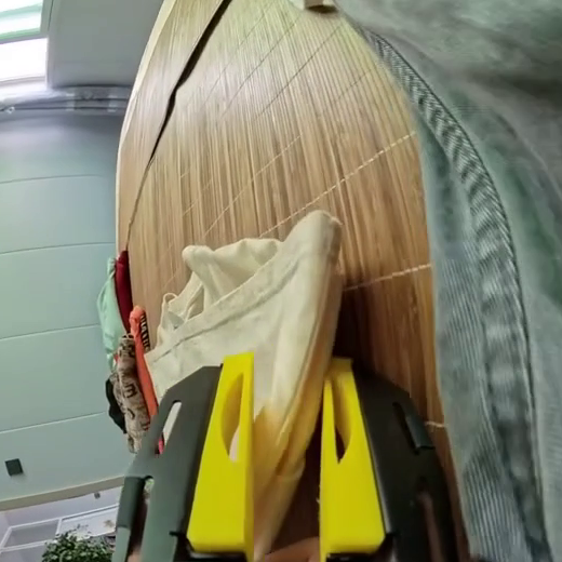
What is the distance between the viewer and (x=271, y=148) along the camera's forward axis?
8.97 inches

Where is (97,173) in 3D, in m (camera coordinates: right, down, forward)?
(-1.296, -0.850, 1.947)

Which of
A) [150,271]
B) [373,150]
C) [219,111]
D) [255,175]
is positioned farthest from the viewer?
[150,271]

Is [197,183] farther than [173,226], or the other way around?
[173,226]

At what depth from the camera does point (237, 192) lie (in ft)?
0.90

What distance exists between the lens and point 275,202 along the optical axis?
0.729ft

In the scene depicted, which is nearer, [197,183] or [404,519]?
[404,519]

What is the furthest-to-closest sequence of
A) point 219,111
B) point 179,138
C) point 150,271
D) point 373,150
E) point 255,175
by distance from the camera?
point 150,271
point 179,138
point 219,111
point 255,175
point 373,150

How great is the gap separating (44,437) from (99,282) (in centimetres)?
101.7

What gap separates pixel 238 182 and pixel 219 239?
0.06 metres

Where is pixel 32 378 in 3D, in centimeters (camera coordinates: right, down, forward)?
(-149.4, 46.6, 137.4)

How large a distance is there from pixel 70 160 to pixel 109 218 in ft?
1.96

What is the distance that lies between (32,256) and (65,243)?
0.753ft

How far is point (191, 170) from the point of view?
1.291 feet

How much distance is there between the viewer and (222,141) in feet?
1.02

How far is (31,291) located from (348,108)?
81.84 inches

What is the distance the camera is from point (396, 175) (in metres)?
0.14

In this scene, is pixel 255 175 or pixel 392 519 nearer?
pixel 392 519

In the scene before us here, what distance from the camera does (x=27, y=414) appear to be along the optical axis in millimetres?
1286

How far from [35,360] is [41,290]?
43.1 cm

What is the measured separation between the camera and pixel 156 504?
0.05 meters

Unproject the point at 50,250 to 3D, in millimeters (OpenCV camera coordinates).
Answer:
(-1468, -294, 1647)

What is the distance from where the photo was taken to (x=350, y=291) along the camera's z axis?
154 millimetres
